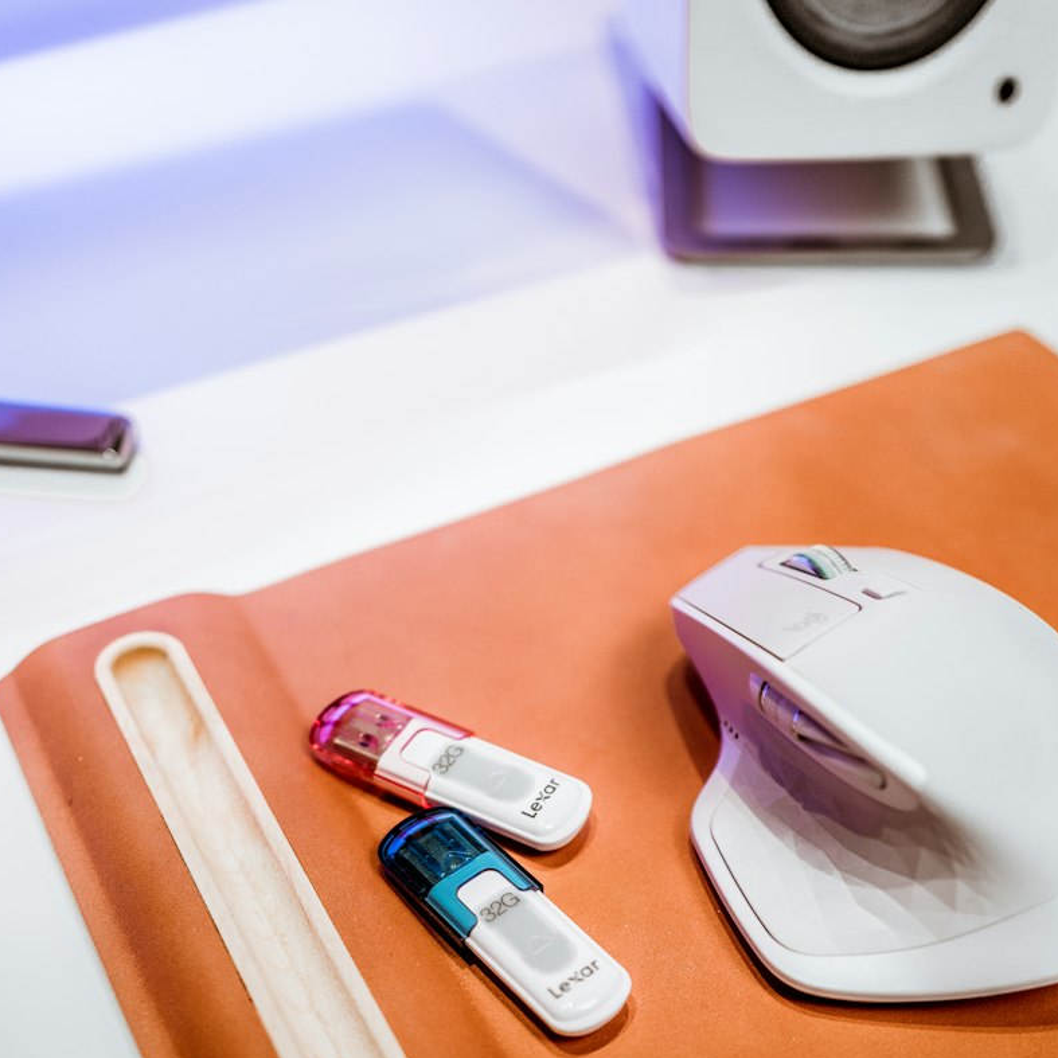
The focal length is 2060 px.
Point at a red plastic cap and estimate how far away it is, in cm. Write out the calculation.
Pixel: (366, 731)
Edge pixels: (312, 745), (467, 730)
Size in pixels = √((467 − 312)² + (745 − 730)²) = 156 px
Physical size ≈ 3.2 cm
Depth = focal length × physical size ÷ size in pixels = 2060 × 3.2 ÷ 156 = 42.3 cm
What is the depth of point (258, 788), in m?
0.413
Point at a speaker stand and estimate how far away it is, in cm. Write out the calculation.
Pixel: (818, 207)
Edge pixels: (659, 196), (988, 221)
Size in pixels = √((988 − 659)² + (221 − 196)²) = 330 px
Physical size ≈ 8.9 cm
Depth = focal length × physical size ÷ size in pixels = 2060 × 8.9 ÷ 330 = 55.6 cm
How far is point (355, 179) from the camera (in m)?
0.564
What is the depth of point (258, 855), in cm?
40.5
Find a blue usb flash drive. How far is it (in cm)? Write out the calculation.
Pixel: (504, 921)
Edge pixels: (394, 827), (612, 1015)
Size in pixels = √((612 − 394)² + (1015 − 827)²) = 288 px
Physical size ≈ 5.4 cm
Depth = focal length × physical size ÷ size in pixels = 2060 × 5.4 ÷ 288 = 38.6 cm
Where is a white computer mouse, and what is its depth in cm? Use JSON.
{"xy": [910, 781], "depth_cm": 36.3}
